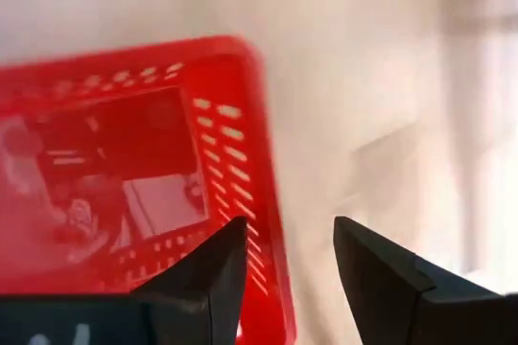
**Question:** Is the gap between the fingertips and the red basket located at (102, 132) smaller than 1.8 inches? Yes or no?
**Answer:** No.

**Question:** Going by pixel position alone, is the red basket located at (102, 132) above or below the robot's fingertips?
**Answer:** Above.

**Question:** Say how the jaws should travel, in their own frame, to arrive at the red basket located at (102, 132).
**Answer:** Left by 3.0 inches; up by 1.1 inches; forward by 0.9 inches.

